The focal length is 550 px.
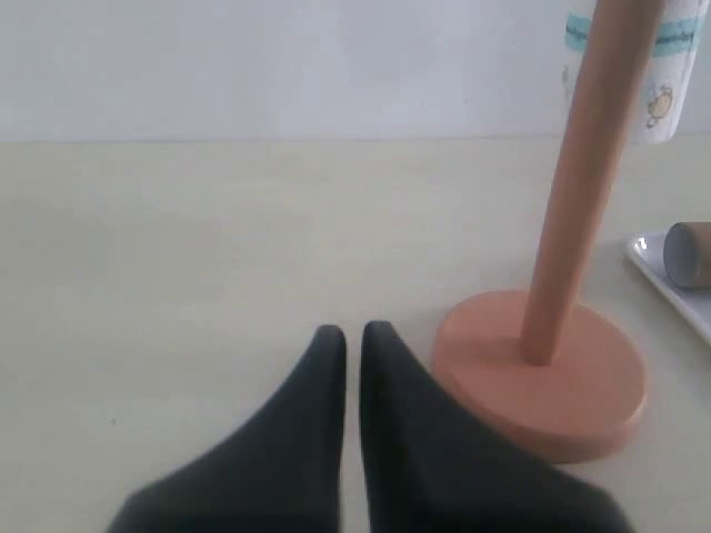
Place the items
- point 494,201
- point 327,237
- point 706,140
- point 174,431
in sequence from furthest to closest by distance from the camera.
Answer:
point 706,140 > point 494,201 > point 327,237 > point 174,431

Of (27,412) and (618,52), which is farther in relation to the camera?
(27,412)

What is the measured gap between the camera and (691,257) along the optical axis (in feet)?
1.304

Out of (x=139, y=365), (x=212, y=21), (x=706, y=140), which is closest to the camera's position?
(x=139, y=365)

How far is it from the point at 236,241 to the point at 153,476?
0.233 meters

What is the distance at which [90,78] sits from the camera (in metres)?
0.638

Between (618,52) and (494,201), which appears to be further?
(494,201)

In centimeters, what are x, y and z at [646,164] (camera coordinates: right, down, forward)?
(32.3, -8.5, 60.9)

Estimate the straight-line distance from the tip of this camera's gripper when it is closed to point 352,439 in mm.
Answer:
214

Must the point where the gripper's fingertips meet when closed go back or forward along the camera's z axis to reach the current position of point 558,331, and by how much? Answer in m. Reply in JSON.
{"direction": "forward", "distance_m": 0.190}

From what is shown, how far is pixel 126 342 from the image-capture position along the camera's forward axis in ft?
1.263

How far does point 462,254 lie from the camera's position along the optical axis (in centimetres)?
47.0

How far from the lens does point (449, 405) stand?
0.082 meters

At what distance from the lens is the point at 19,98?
0.652 m

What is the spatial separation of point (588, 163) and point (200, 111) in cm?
51.8

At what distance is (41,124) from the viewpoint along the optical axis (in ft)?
2.205

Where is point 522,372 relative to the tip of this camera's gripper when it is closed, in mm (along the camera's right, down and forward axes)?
(98, 46, 205)

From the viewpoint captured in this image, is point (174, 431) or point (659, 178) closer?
point (174, 431)

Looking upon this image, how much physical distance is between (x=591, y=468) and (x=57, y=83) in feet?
2.163

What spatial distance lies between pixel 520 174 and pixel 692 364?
285mm

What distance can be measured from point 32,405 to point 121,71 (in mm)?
423

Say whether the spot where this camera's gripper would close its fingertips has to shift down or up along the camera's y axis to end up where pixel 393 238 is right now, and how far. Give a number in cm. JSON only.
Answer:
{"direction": "up", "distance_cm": 3.5}

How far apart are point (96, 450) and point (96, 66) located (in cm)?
47.3

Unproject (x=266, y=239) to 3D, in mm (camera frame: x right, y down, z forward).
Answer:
(-79, -2, 496)

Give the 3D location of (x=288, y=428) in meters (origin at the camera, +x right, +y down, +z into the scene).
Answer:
(-0.009, 0.025, 0.074)

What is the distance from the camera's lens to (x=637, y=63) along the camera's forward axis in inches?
8.80

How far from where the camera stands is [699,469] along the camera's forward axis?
295 mm
